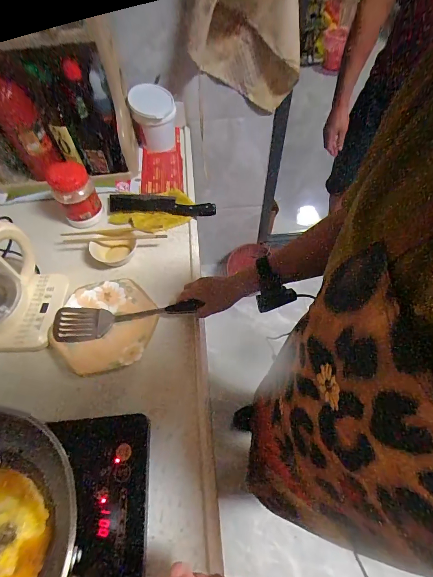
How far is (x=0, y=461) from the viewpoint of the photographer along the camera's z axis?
426 mm

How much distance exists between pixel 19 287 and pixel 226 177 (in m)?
0.977

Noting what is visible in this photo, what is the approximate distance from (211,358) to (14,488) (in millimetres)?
1021

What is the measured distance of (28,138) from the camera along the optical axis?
80.3 centimetres

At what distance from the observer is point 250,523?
1.084 metres

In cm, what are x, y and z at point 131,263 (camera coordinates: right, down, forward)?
(-20.1, -6.0, 70.4)

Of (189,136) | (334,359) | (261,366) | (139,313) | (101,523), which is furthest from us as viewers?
(261,366)

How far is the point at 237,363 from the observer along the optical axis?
1406mm

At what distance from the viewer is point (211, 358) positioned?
1.401 m

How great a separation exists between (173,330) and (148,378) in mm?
98

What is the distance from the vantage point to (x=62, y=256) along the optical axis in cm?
73.3

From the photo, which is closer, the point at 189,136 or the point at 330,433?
the point at 330,433

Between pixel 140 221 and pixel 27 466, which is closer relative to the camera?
pixel 27 466

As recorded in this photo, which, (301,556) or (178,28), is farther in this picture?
(301,556)

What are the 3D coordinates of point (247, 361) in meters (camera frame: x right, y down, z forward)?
(0.148, 0.345, 1.412)

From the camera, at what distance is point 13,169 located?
33.91 inches

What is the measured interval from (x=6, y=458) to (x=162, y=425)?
22.5cm

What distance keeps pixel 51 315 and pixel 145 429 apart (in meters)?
0.310

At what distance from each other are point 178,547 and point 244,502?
2.739ft

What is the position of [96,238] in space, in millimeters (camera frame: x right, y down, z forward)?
(-282, -117, 696)

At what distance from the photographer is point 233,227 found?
150.5 centimetres

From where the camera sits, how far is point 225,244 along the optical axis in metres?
1.612

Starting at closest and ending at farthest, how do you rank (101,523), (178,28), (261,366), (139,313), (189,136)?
(101,523)
(139,313)
(178,28)
(189,136)
(261,366)
